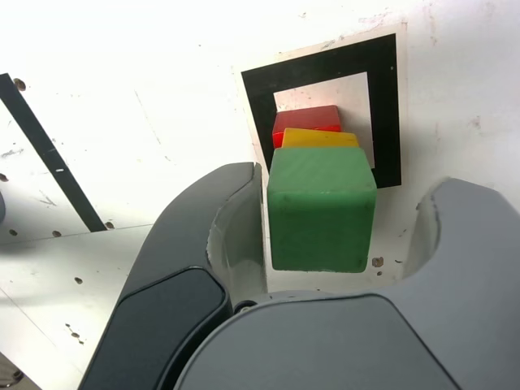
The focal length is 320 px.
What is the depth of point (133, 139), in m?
0.25
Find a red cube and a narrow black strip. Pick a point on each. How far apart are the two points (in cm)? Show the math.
Red cube: pixel (317, 118), depth ~ 19.8 cm
Narrow black strip: pixel (22, 114), depth ~ 25.0 cm
Offset across the image ~ 22.5 cm
Depth offset = 25.0 - 19.8 = 5.2 cm
Total distance = sqrt(offset across the image**2 + depth offset**2) = sqrt(22.5**2 + 5.2**2) = 23.1 cm
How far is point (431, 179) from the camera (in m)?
0.23
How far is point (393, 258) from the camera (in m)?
0.28
